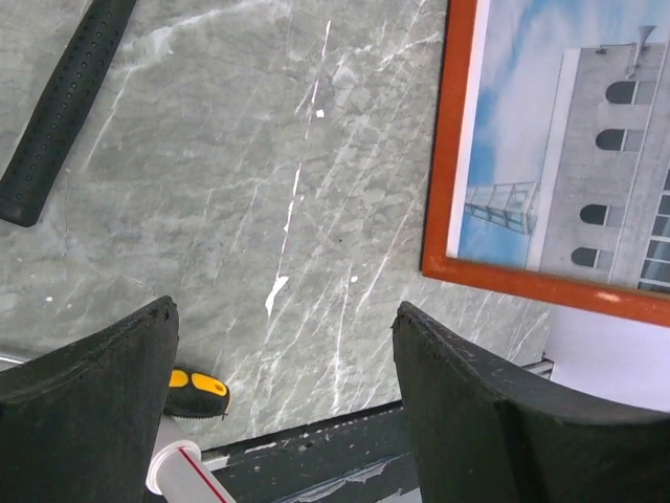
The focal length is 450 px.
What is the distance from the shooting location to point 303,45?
29.7 centimetres

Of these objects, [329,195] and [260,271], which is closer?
[260,271]

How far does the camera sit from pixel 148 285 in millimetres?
263

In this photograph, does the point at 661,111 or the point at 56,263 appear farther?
the point at 661,111

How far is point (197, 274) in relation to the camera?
11.21 inches

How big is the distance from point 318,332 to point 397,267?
0.335ft

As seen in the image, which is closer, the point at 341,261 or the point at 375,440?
the point at 341,261

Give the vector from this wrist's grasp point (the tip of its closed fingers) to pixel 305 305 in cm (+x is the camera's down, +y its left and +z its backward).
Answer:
(2.4, 0.8, -21.0)

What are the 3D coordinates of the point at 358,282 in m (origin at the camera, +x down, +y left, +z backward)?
(0.027, -0.020, -0.396)

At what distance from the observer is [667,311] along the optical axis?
34.9 cm

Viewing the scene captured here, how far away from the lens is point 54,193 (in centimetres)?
21.7

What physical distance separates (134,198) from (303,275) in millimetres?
144

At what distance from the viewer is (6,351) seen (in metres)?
0.218

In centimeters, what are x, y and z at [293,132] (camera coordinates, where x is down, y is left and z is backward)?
(-8.1, 2.9, -30.9)

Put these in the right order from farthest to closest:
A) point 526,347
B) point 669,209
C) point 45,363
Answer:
1. point 526,347
2. point 669,209
3. point 45,363

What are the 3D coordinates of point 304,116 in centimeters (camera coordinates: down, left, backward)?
(-9.3, 2.2, -31.1)

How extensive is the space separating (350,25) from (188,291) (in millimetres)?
215

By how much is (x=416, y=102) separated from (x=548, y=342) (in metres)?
0.602

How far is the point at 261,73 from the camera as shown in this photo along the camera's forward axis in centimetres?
28.2

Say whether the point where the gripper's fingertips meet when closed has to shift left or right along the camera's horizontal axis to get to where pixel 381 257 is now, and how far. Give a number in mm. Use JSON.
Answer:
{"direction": "right", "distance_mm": 57}

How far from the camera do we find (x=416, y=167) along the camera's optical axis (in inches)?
16.06

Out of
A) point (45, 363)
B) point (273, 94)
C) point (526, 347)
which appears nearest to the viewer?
point (45, 363)

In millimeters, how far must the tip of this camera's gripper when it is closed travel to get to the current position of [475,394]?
80

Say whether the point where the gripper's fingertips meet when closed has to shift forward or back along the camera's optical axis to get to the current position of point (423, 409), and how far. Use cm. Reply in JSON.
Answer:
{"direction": "back", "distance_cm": 3.7}

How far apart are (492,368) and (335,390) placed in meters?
0.338

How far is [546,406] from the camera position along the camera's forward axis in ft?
0.227

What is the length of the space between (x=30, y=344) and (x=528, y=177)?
378mm
